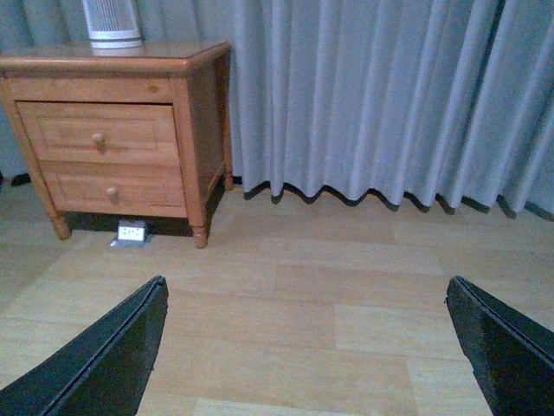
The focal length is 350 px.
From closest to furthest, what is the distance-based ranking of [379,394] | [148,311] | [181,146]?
[148,311] < [379,394] < [181,146]

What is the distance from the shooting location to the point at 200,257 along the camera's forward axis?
0.96 metres

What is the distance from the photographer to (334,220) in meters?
1.13

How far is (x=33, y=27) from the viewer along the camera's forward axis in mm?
927

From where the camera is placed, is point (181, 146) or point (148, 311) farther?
point (181, 146)

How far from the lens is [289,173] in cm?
114.6

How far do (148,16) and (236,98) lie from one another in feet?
1.03

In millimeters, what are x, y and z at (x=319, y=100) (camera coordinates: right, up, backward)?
(121, 315, -976)

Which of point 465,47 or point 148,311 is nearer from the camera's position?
point 148,311

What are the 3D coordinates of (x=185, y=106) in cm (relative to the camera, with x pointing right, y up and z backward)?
(-19.5, 22.6, -73.3)

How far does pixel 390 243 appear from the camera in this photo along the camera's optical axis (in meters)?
1.03

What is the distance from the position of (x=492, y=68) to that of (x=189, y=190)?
32.65 inches

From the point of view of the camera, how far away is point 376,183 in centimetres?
113.8

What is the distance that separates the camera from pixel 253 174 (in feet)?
3.77

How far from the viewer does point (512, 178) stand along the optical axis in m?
1.04

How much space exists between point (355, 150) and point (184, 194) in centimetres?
53.4

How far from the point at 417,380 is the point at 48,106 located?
0.96 m
